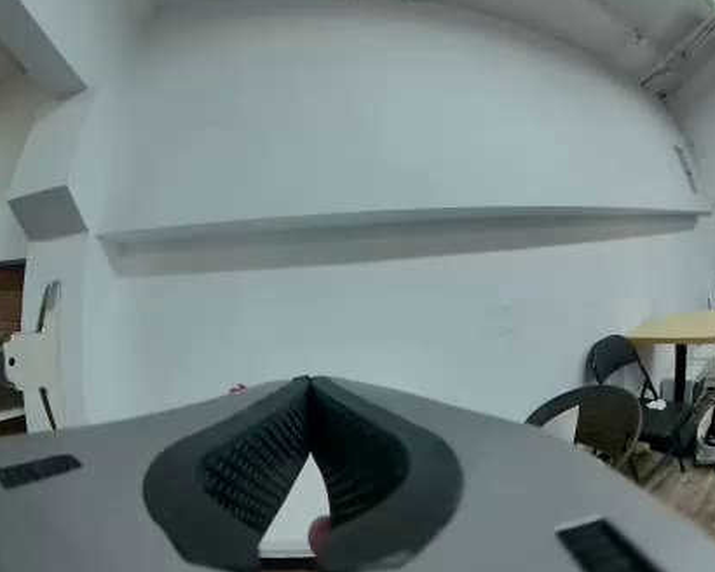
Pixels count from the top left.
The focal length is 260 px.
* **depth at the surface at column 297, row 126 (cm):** 92.0
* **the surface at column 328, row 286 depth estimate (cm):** 104.4
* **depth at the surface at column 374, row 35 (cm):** 108.2
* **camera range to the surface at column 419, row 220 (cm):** 111.2
